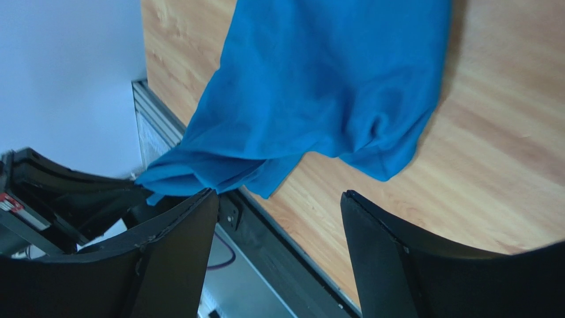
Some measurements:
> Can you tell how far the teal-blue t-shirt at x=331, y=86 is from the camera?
approximately 252 millimetres
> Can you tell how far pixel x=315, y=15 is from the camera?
approximately 242 millimetres
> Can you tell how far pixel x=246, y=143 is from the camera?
approximately 299 millimetres
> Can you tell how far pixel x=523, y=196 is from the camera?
approximately 189 millimetres
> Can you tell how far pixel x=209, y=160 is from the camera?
approximately 312 millimetres
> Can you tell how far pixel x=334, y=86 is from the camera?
approximately 252 millimetres
